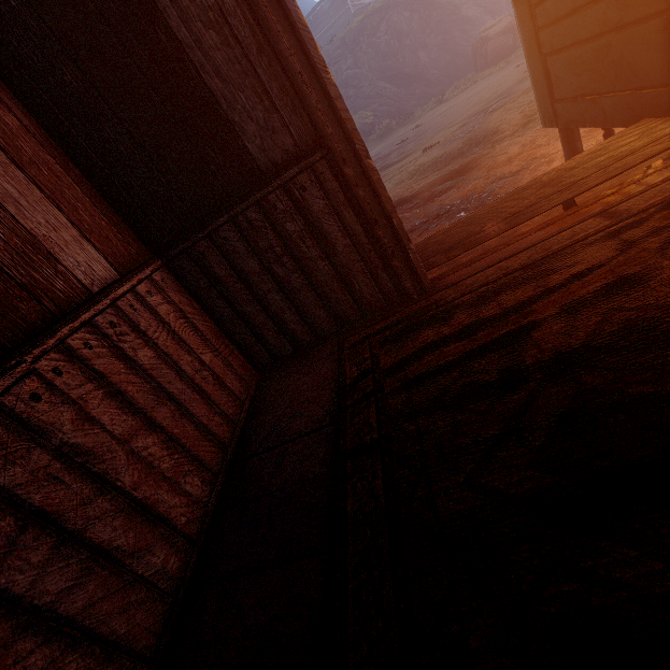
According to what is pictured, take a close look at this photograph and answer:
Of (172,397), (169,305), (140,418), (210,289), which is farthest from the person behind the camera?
(210,289)

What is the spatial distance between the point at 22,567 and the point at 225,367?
1097mm

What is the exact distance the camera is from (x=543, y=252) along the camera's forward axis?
4.87ft

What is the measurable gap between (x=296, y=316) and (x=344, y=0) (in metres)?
54.7

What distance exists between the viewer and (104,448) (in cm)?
107

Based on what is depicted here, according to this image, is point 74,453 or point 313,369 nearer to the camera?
point 74,453

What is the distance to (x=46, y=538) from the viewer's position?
851 mm

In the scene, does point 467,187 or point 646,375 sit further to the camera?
point 467,187

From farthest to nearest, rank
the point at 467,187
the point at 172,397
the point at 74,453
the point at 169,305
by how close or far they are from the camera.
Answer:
1. the point at 467,187
2. the point at 169,305
3. the point at 172,397
4. the point at 74,453

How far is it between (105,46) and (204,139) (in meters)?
0.45

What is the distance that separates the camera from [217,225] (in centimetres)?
163

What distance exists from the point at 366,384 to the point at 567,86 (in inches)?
102

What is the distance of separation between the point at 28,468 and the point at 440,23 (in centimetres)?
3801

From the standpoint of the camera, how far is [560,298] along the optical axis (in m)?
1.21

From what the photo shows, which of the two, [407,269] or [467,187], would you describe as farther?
[467,187]

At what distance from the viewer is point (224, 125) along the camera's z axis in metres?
1.46

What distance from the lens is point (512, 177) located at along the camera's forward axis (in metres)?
5.09

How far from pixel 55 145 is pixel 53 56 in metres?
0.33

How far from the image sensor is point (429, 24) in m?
27.7

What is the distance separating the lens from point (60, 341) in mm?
1099

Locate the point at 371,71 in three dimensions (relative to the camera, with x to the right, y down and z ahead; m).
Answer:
(2.90, -21.12, 27.73)

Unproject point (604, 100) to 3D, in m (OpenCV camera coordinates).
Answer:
(1.64, -1.43, 2.12)

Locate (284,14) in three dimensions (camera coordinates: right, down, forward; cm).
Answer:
(-18, -112, 121)
